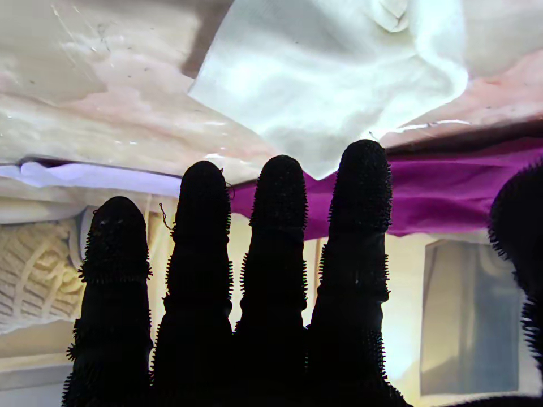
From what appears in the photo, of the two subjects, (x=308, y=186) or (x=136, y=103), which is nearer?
(x=136, y=103)

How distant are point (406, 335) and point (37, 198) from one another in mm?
807

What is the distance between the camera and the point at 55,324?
1.403 ft

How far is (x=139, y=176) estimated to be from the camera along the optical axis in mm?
294

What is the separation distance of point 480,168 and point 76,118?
25.6cm

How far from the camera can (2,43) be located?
0.120 meters

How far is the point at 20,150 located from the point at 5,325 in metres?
0.300

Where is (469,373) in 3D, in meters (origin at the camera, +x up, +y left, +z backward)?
(-0.446, -0.519, -0.814)

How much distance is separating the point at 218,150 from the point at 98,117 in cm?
8.0

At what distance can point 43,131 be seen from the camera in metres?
0.204

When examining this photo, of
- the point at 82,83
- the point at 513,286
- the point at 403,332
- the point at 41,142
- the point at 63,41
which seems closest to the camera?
the point at 63,41

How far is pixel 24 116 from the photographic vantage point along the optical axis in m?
0.183

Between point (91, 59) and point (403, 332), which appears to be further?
point (403, 332)

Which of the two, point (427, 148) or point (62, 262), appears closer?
point (427, 148)

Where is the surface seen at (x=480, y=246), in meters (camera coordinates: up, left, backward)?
(-0.117, -0.565, -0.850)

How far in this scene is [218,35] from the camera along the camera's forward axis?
0.113 metres

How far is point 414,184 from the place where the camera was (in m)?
0.232

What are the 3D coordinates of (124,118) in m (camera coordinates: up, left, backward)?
(0.051, 0.088, -0.183)

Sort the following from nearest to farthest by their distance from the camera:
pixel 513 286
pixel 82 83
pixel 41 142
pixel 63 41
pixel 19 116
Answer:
pixel 63 41
pixel 82 83
pixel 19 116
pixel 41 142
pixel 513 286

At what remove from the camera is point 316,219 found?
40.9cm

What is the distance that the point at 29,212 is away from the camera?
17.79 inches

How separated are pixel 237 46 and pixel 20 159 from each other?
0.817 feet

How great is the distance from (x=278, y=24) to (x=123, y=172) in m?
0.228
